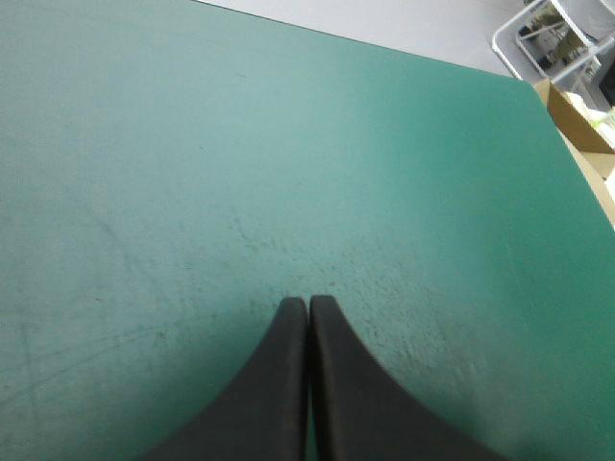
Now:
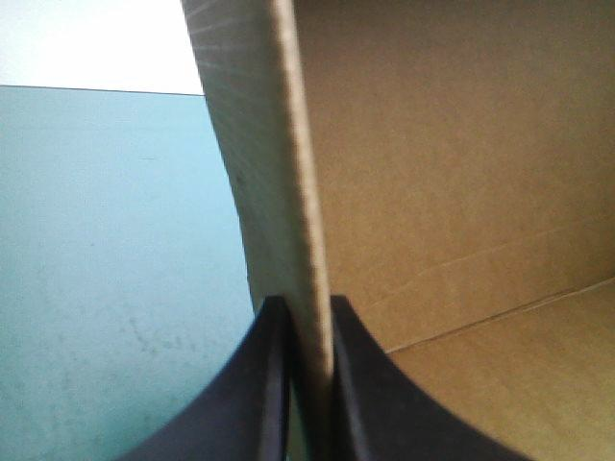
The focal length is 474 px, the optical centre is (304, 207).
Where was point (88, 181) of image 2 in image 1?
[191, 87]
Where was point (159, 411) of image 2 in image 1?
[261, 299]
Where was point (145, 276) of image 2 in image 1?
[244, 183]
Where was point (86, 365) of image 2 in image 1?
[203, 252]
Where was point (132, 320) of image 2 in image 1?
[236, 220]
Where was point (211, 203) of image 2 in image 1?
[294, 127]
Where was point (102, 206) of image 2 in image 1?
[204, 113]
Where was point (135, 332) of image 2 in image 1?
[239, 231]
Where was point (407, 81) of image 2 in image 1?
out of view
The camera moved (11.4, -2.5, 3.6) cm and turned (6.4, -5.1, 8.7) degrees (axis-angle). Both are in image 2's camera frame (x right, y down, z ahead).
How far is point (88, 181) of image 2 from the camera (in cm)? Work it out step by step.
Match in image 1: (191, 87)
Lens distortion: small
With the camera's turn undone = (191, 87) rotated by (-6.4, 5.1, -8.7) degrees = (224, 158)
Shift in x = 224 - 88 = 136 px
Pixels from centre = 224 - 304 = -80 px
Depth = (focal length * move right - pixels from centre * move ahead) / shift = (474 * 11.4 - (-80) * 3.6) / 136 = (5403.6 - (-288)) / 136 = 5691.6 / 136 = 41.9 cm
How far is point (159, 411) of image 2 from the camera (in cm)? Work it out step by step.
Match in image 1: (261, 299)
Lens distortion: small
With the camera's turn undone = (261, 299) rotated by (-6.4, 5.1, -8.7) degrees = (321, 357)
Shift in x = 321 - 159 = 162 px
Pixels from centre = 321 - 304 = 17 px
Depth = (focal length * move right - pixels from centre * move ahead) / shift = (474 * 11.4 - 17 * 3.6) / 162 = (5403.6 - 61.2) / 162 = 5342.4 / 162 = 33.0 cm
